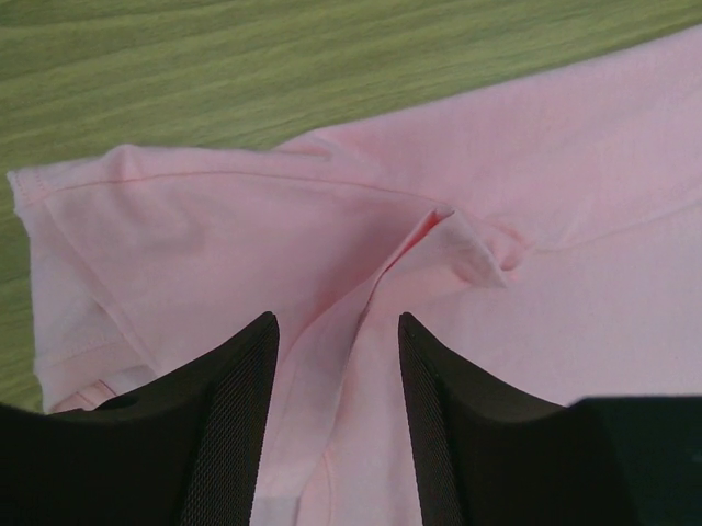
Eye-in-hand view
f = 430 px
**Is pixel (250, 53) nearer the camera than pixel (527, 404), or is it the reverse?**
pixel (527, 404)

**Is pixel (136, 72) nearer the camera than pixel (494, 384), or is it the reverse?**
pixel (494, 384)

**what is distance of pixel (362, 159) to the camera**
about 19.0 centimeters

**Pixel (136, 72) is how far from pixel (250, 53)?**
about 4.9 centimeters

**Pixel (1, 377) is how far from the camera?**
about 20.1 centimeters

